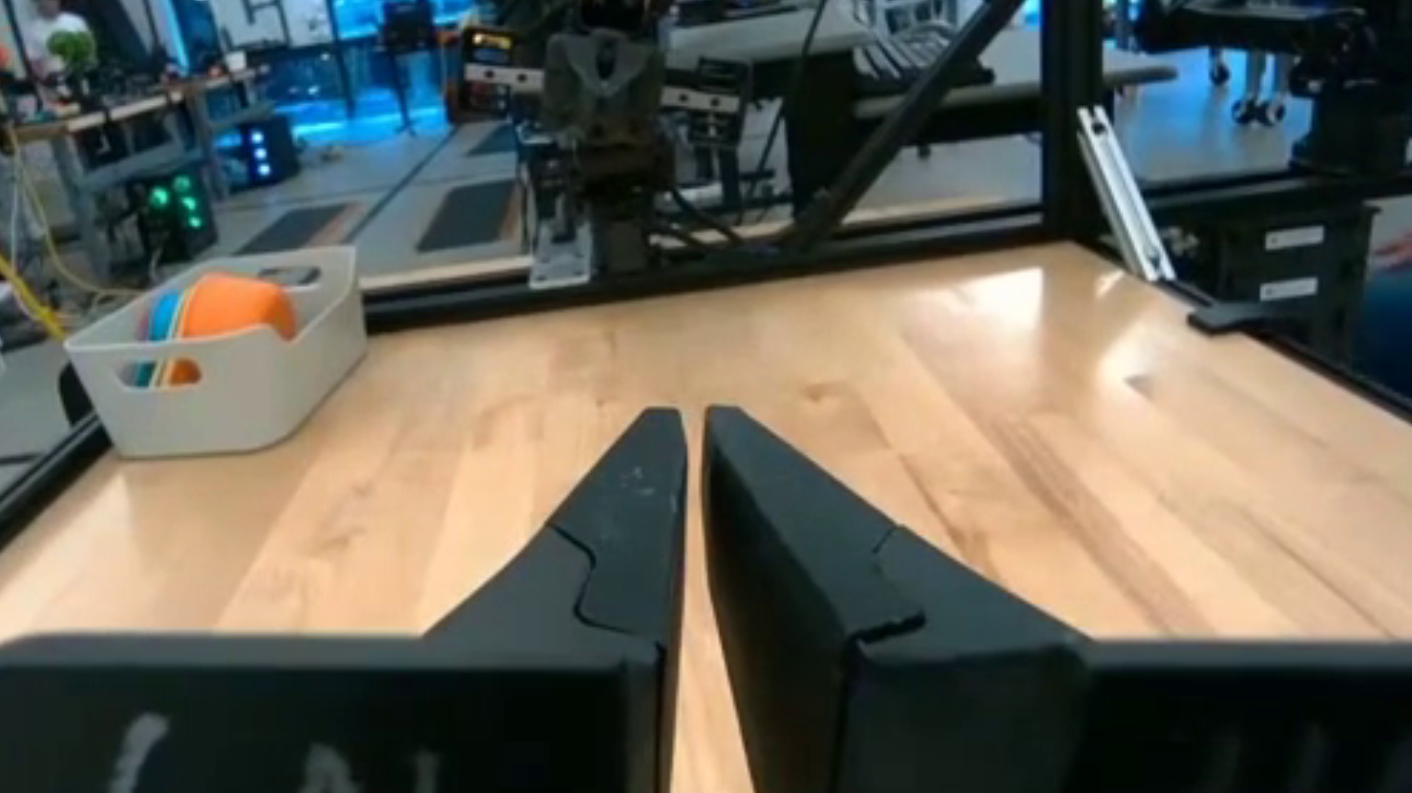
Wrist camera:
I'm wondering whether the basket is less wide than 13 cm. True or false?
Answer:
false
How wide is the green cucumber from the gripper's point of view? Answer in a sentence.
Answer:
I don't see the green cucumber anywhere in the frame.
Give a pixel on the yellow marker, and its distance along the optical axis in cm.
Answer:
I can't see the yellow marker here.
